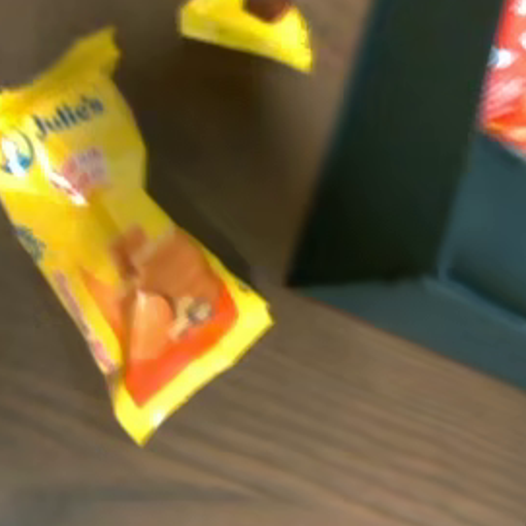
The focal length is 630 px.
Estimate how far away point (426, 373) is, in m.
0.29
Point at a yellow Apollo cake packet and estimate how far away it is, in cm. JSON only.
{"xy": [45, 138], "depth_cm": 18.5}
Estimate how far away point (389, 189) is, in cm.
21.6
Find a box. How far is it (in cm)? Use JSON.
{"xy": [433, 239], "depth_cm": 18.8}
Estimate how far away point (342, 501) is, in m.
0.27
